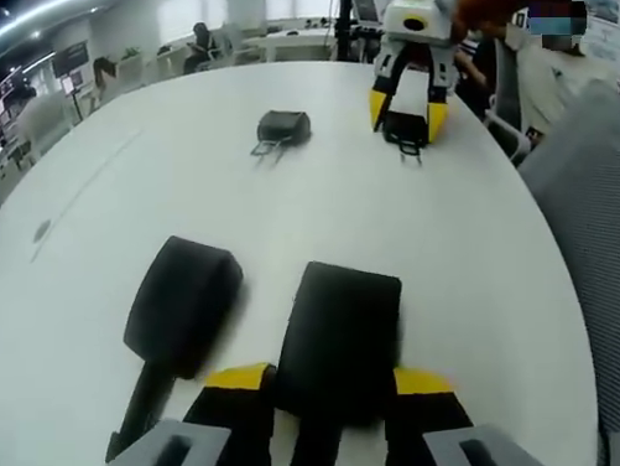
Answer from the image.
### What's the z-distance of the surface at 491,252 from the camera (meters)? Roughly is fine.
0.17 m

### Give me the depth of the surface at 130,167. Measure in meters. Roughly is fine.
0.29 m

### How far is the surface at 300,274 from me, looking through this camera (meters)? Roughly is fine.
0.17 m

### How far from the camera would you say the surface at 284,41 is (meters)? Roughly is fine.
1.77 m

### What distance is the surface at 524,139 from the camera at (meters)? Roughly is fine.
0.56 m

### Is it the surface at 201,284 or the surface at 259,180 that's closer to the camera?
the surface at 201,284

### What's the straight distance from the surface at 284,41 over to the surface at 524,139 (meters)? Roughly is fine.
1.98 m

